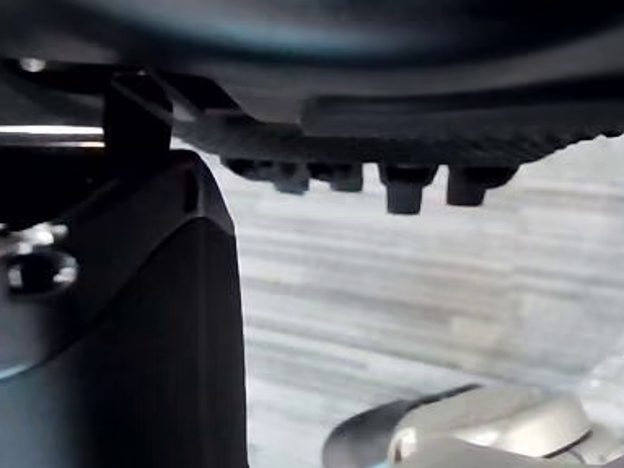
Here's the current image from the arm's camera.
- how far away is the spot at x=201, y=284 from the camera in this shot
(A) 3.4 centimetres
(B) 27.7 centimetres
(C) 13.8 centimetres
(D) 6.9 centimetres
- (D) 6.9 centimetres
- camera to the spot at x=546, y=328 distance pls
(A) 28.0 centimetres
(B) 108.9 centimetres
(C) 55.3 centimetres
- (C) 55.3 centimetres
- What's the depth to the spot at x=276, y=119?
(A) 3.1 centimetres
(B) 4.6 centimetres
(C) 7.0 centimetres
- (C) 7.0 centimetres
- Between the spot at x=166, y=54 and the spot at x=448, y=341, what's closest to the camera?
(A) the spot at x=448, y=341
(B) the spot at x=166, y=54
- (B) the spot at x=166, y=54
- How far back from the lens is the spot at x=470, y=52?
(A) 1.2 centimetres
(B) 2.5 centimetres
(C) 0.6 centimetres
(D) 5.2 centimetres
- (D) 5.2 centimetres
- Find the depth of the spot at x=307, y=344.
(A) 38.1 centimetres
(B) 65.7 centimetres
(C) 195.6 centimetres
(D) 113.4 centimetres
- (B) 65.7 centimetres
